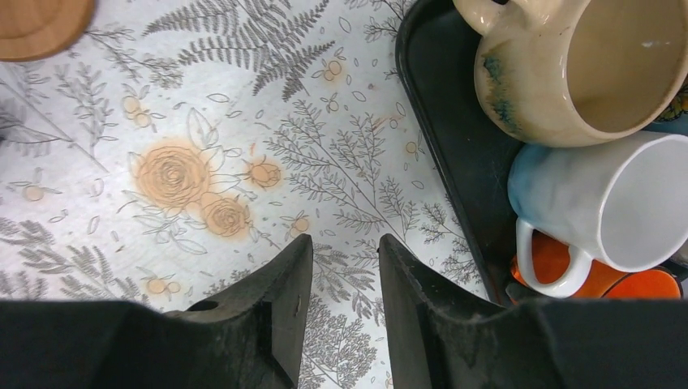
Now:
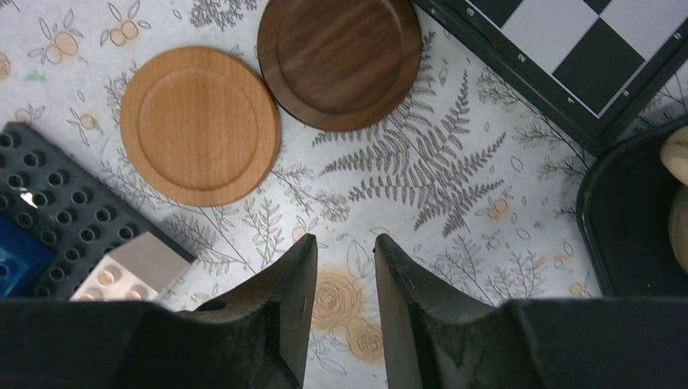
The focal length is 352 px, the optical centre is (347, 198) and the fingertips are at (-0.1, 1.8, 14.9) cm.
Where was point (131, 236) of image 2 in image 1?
out of view
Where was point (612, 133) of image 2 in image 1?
out of view
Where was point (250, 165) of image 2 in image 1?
[51, 19]
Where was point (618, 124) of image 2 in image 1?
out of view
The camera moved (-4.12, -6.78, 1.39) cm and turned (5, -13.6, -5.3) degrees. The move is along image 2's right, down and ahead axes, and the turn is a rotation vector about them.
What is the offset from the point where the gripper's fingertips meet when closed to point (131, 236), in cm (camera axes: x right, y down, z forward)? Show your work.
Same point in image 1: out of view, so can't triangulate
Depth ≈ 20.5 cm
Right of the camera = (x - centre x) × depth / focal length = (131 - 347) × 20.5 / 352 = -12.6 cm
Down from the camera = (y - centre y) × depth / focal length = (236 - 198) × 20.5 / 352 = 2.2 cm
Offset = (right, down, depth) - fingertips = (-12.6, 2.2, 20.5) - (-0.1, 1.8, 14.9) = (-12.5, 0.4, 5.6) cm
Between the fingers? no
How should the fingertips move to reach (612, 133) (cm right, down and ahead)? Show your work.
Same point in image 1: out of view, so can't triangulate
Depth ≈ 18.8 cm
Right of the camera = (x - centre x) × depth / focal length = (612 - 347) × 18.8 / 352 = 14.2 cm
Down from the camera = (y - centre y) × depth / focal length = (133 - 198) × 18.8 / 352 = -3.5 cm
Offset = (right, down, depth) - fingertips = (14.2, -3.5, 18.8) - (-0.1, 1.8, 14.9) = (14.3, -5.3, 3.9) cm
Between the fingers? no
